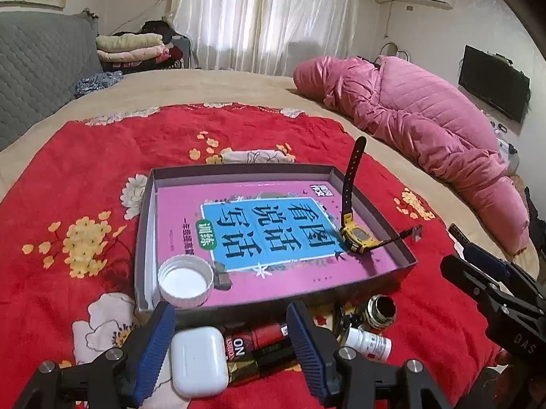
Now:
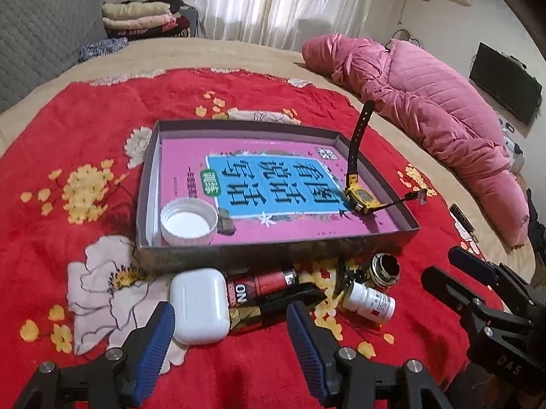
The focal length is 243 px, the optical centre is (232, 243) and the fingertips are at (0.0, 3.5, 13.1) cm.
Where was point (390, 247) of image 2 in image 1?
[387, 285]
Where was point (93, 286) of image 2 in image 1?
[98, 345]
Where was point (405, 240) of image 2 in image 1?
[402, 275]
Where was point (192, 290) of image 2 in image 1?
[191, 349]
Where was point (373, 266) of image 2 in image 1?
[369, 309]
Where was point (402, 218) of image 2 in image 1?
[399, 252]
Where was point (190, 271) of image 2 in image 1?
[188, 330]
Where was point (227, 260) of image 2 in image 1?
[224, 315]
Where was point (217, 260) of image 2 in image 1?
[214, 317]
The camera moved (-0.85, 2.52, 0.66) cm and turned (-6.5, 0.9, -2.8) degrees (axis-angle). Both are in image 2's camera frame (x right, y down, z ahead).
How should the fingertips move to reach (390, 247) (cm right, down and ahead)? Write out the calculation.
Match in image 1: (387, 285)
Lens distortion: too large to triangulate
Depth ≈ 23.9 cm
Right of the camera ≈ 18.3 cm
Down from the camera ≈ 0.4 cm
Offset = (right, down, depth) − fingertips = (18.3, 0.4, 23.9) − (0.0, 3.5, 13.1) = (18.3, -3.1, 10.8) cm
If I closed now, would that point be between the fingertips? no
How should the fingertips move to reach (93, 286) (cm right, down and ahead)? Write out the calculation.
Match in image 1: (98, 345)
Lens distortion: too large to triangulate
Depth ≈ 16.3 cm
Right of the camera ≈ -10.7 cm
Down from the camera ≈ 3.3 cm
Offset = (right, down, depth) − fingertips = (-10.7, 3.3, 16.3) − (0.0, 3.5, 13.1) = (-10.7, -0.2, 3.2) cm
If I closed now, would that point be between the fingertips? no
